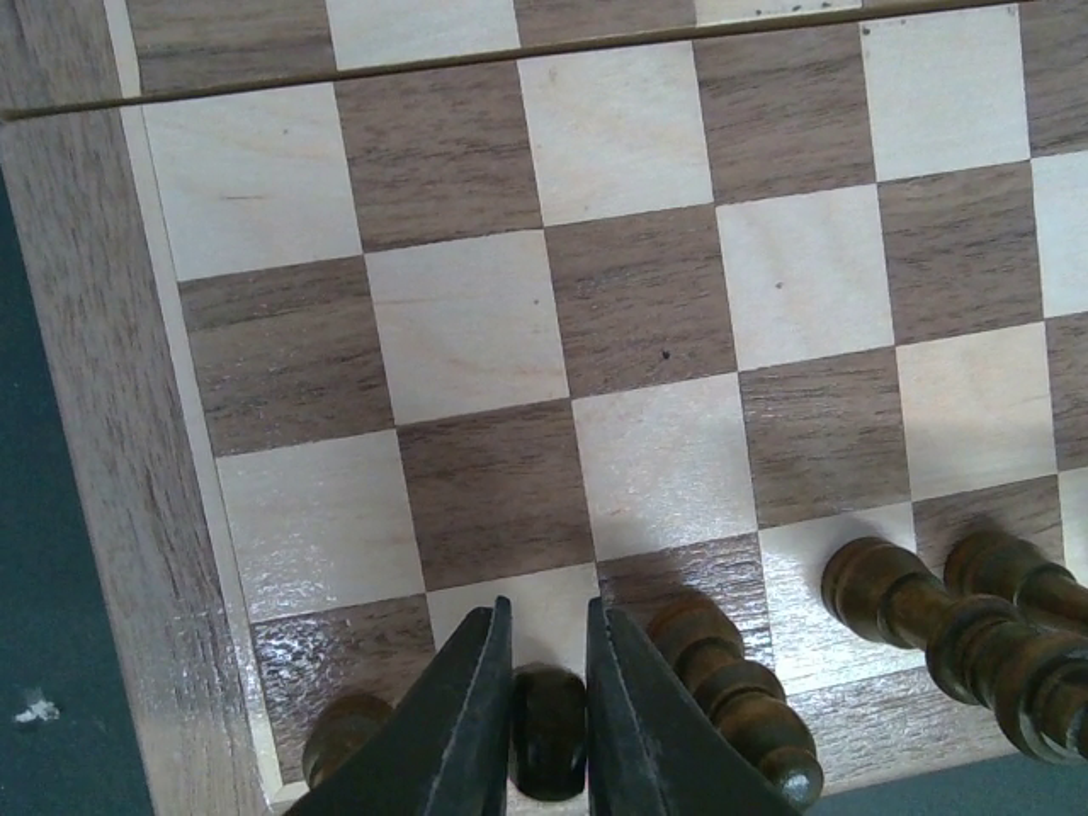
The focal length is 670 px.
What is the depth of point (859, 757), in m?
0.129
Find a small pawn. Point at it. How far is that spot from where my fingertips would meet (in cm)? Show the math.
Where the fingertips would meet: at (549, 643), depth ≈ 9.6 cm
Small pawn: at (988, 658), depth ≈ 8.8 cm
Forward = object depth - fingertip depth = 8.8 - 9.6 = -0.8 cm
Right of the fingertips ≈ 5.8 cm
Down from the fingertips ≈ 0.0 cm
Straight-line distance = √(forward² + right² + down²) = √((-0.8)² + 5.8² + 0.0²) = 5.9 cm
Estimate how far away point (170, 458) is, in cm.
11.1
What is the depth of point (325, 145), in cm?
11.0
